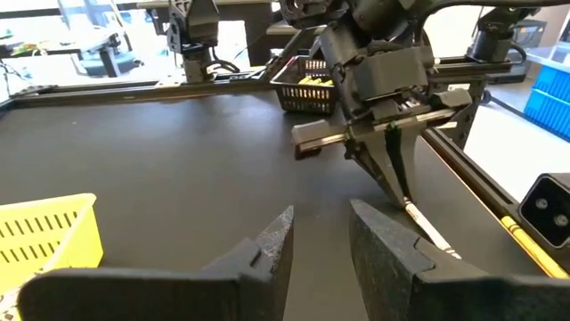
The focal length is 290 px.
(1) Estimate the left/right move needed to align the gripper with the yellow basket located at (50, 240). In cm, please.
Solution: 20.6 centimetres to the left.
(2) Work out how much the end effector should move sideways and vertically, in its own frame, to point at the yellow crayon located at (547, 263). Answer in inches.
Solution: 7.2 inches to the right and 3.5 inches down.
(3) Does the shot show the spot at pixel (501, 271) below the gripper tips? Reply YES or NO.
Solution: YES.
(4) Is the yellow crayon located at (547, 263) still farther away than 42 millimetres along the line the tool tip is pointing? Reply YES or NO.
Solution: YES.
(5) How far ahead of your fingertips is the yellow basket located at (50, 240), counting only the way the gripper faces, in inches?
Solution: 4.0 inches.
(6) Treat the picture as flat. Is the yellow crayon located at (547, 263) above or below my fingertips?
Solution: Below.
